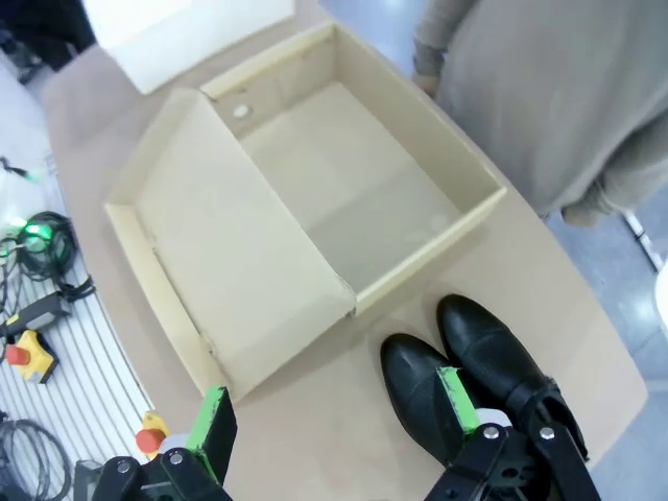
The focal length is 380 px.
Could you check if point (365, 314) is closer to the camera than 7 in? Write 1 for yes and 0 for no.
0
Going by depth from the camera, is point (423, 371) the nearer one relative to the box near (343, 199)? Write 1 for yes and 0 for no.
1
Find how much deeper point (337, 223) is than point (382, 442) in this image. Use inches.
3.0 in
